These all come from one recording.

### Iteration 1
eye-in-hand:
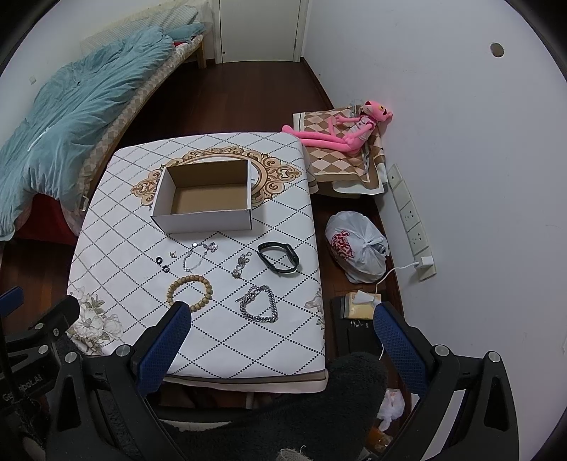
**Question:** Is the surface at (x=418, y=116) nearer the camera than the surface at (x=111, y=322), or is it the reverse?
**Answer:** When the surface at (x=418, y=116) and the surface at (x=111, y=322) are compared by distance to the camera, the closer is the surface at (x=111, y=322).


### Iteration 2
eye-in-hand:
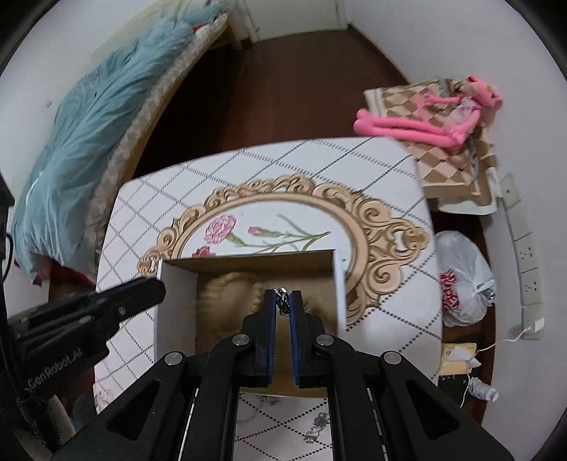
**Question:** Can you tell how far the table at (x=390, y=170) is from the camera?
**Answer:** By my estimate, the table at (x=390, y=170) is 25.4 centimetres from the camera.

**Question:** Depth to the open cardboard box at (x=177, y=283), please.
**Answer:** In this image, the depth of the open cardboard box at (x=177, y=283) is roughly 22.1 centimetres.


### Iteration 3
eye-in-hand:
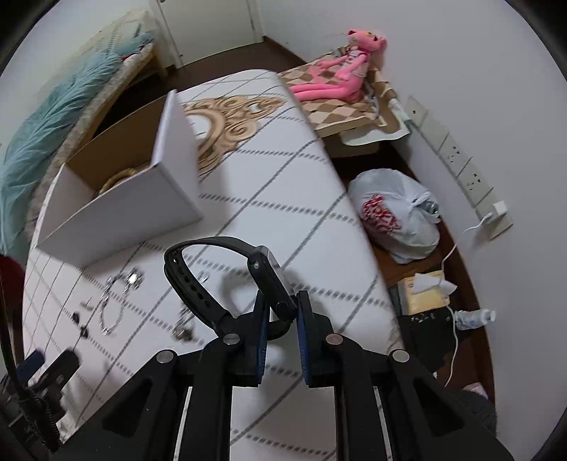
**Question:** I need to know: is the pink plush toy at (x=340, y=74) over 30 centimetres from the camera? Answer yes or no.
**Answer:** yes

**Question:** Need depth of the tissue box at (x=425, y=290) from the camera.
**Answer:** The camera is separated from the tissue box at (x=425, y=290) by 44.3 centimetres.

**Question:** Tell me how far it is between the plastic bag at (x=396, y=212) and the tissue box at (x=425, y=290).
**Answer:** Between the plastic bag at (x=396, y=212) and the tissue box at (x=425, y=290), the distance is 20.7 centimetres.

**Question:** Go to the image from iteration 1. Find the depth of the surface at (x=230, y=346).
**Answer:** The range from the camera to the surface at (x=230, y=346) is 32.3 centimetres.

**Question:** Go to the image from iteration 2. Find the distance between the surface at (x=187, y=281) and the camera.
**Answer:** The depth of the surface at (x=187, y=281) is 24.1 centimetres.


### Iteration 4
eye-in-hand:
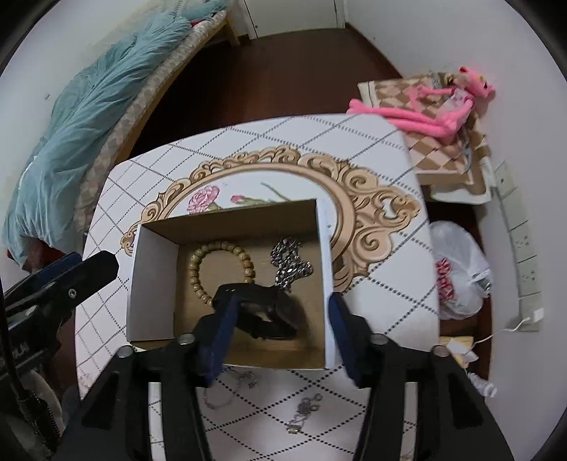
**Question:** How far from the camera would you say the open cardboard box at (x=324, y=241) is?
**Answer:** Measured from the camera, the open cardboard box at (x=324, y=241) is 14.5 centimetres away.


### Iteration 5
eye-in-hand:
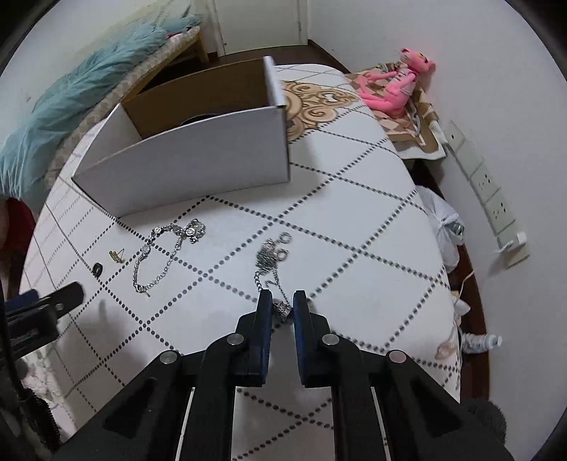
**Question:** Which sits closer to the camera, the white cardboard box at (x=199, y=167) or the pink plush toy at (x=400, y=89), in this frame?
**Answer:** From the camera's viewpoint, the closer of the white cardboard box at (x=199, y=167) and the pink plush toy at (x=400, y=89) is the white cardboard box.

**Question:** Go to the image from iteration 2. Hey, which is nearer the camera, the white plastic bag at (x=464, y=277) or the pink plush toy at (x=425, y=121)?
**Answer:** In the comparison between the white plastic bag at (x=464, y=277) and the pink plush toy at (x=425, y=121), the closer to the camera is the white plastic bag.

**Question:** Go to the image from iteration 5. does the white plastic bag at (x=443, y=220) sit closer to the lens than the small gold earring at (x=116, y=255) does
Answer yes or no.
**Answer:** no

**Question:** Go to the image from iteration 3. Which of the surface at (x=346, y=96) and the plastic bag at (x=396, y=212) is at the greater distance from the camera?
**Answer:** Between the surface at (x=346, y=96) and the plastic bag at (x=396, y=212), the object deeper in the scene is the surface at (x=346, y=96).

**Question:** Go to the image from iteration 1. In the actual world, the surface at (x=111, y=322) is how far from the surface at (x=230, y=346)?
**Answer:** In the real scene, the surface at (x=111, y=322) and the surface at (x=230, y=346) are separated by 24.8 centimetres, point to point.

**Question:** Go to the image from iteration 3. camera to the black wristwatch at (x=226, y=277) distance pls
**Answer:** The black wristwatch at (x=226, y=277) lies at roughly 15.2 centimetres from the camera.

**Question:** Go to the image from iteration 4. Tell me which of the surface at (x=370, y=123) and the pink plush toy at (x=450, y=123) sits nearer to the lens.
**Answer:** Between the surface at (x=370, y=123) and the pink plush toy at (x=450, y=123), the one that comes first in depth is the surface at (x=370, y=123).

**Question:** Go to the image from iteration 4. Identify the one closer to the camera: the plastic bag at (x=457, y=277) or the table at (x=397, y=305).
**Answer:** Depth-wise, of the plastic bag at (x=457, y=277) and the table at (x=397, y=305), the nearer is the table.

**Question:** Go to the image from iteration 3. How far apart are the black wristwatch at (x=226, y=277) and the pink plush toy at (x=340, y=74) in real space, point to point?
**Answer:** A straight line from the black wristwatch at (x=226, y=277) to the pink plush toy at (x=340, y=74) would be 59.7 centimetres long.

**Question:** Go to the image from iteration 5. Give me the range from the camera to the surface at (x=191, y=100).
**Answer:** The z-distance from the camera to the surface at (x=191, y=100) is 19.1 centimetres.

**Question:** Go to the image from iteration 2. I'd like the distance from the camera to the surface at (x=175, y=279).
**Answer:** The distance from the camera to the surface at (x=175, y=279) comes out to 21.9 centimetres.

